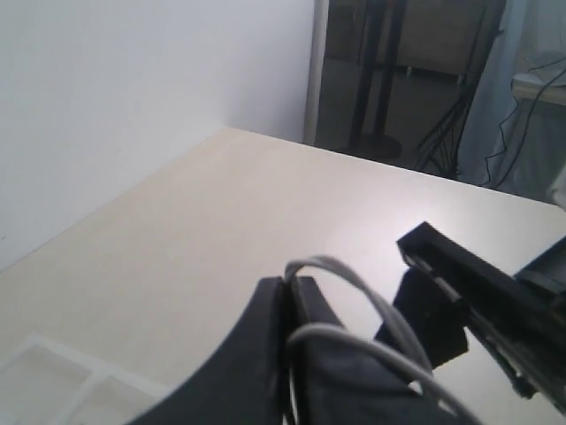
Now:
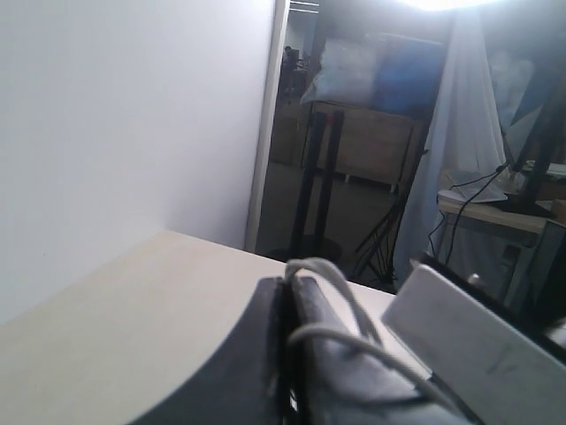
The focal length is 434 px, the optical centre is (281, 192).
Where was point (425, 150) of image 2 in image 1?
[500, 31]
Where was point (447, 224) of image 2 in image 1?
[521, 111]
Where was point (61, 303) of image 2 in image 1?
[139, 195]
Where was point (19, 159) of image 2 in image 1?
[82, 57]
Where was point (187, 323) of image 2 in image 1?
[254, 211]
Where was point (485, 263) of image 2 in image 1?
[560, 152]
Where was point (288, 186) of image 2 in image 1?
[345, 84]
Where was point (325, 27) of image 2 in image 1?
out of view
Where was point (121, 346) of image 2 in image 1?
[197, 231]
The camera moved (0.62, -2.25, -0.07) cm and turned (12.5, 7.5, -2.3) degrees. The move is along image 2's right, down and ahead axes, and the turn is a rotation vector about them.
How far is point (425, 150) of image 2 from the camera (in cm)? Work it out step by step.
In image 1: (500, 31)
Lens distortion: small
Corrected for the turn = (500, 31) rotated by (-12.5, -7.5, 2.3) degrees = (428, 145)
Parallax in y = 145 − 150 = -5 px, too small to triangulate
Depth by eye ≈ 222.2 cm
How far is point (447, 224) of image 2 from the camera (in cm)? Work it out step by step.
In image 1: (521, 111)
Lens distortion: small
Corrected for the turn = (521, 111) rotated by (-12.5, -7.5, 2.3) degrees = (450, 217)
Parallax in y = 217 − 224 = -7 px, too small to triangulate
Depth by eye ≈ 168.5 cm
